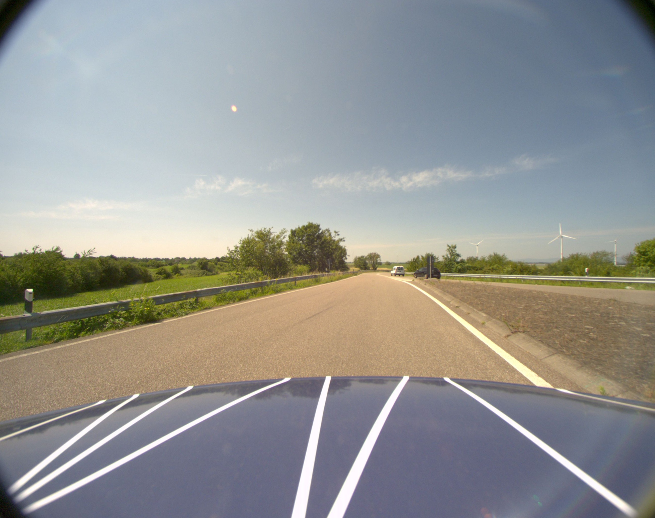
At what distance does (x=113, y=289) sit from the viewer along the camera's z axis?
47.3 m

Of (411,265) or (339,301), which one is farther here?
(411,265)

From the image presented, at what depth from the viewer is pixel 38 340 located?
500 cm

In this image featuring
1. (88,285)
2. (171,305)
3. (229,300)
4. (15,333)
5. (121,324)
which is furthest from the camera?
(88,285)

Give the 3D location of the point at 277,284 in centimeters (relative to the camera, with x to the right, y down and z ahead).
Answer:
(-291, 132, 1303)

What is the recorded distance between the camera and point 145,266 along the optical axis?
66411 mm

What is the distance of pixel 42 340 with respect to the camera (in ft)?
16.6

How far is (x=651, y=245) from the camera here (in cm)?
4882

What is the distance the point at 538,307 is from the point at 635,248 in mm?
75587

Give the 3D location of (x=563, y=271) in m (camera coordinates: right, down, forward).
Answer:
(41.54, 1.77, 40.66)

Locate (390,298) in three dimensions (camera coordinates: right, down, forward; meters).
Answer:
(2.73, 1.63, 10.26)

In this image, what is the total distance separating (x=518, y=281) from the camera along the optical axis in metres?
19.9

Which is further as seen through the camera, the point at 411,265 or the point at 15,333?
the point at 411,265

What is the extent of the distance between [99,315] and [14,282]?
2099 inches

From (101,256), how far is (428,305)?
6992 centimetres

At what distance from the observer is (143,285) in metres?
54.1

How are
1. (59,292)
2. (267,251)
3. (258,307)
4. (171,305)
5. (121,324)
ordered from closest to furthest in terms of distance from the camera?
(121,324) < (171,305) < (258,307) < (267,251) < (59,292)

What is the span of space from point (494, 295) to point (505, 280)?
1825 cm

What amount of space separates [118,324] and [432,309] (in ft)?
29.8

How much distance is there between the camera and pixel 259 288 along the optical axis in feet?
39.1

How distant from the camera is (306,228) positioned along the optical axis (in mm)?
33733

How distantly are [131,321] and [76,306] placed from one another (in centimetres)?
3839

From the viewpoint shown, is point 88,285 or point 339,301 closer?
point 339,301
